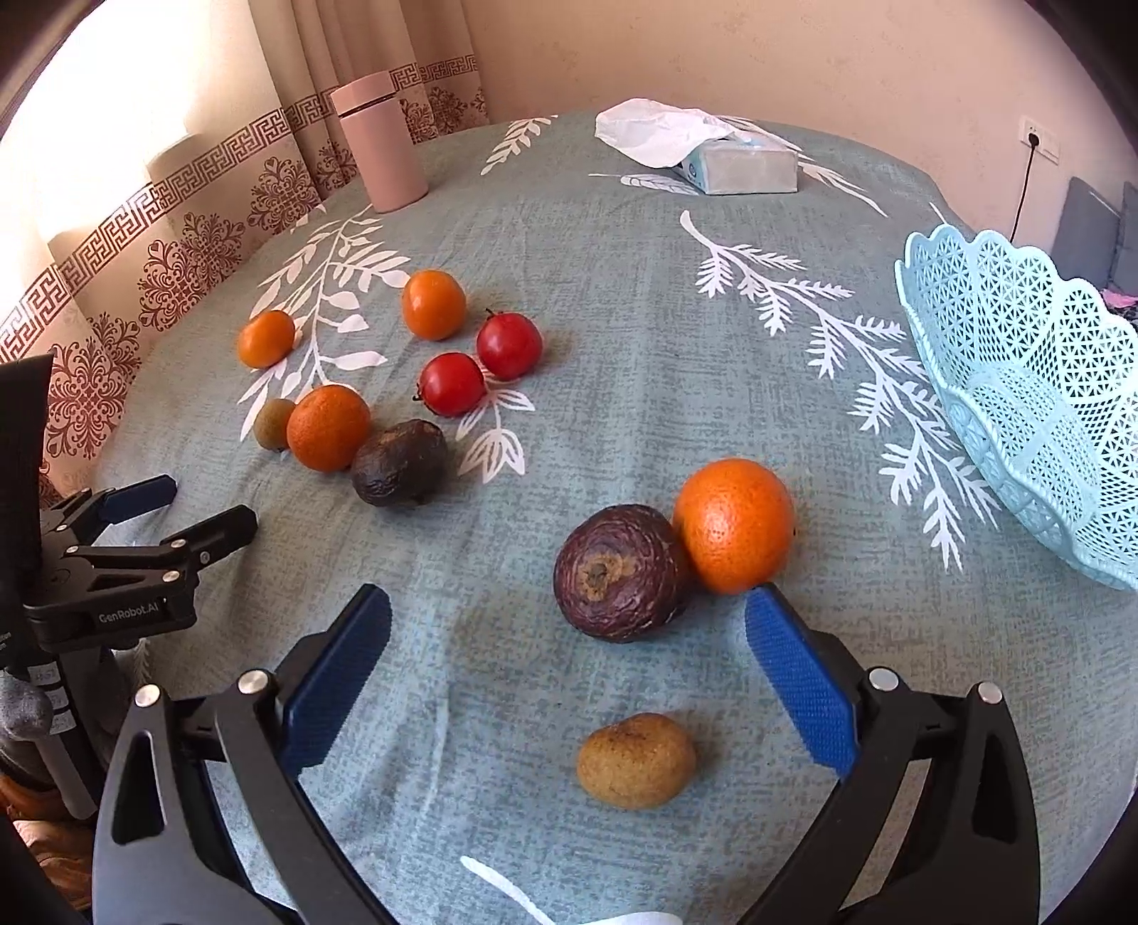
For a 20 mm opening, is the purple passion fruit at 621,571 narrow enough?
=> no
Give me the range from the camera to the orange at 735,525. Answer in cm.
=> 10.5 cm
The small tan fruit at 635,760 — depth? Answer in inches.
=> 3.2 in
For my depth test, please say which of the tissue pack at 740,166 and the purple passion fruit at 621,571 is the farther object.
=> the tissue pack
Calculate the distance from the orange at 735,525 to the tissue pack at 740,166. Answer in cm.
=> 31.5 cm
